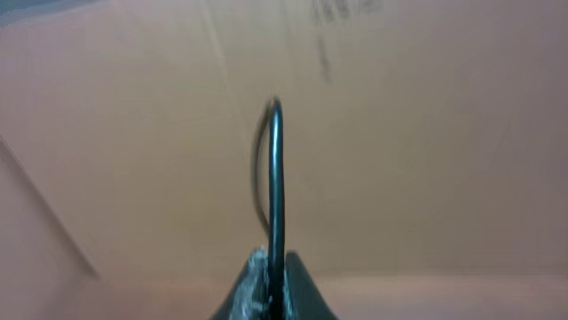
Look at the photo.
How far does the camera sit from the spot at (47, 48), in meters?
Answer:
0.594 meters
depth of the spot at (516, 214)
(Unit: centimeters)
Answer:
59.0 centimeters
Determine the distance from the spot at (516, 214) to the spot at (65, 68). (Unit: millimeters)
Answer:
997 millimeters
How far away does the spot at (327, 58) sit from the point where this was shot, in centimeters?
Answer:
50.2 centimeters
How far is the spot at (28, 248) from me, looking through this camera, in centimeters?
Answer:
85.3 centimeters
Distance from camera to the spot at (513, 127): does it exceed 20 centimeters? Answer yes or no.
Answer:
yes
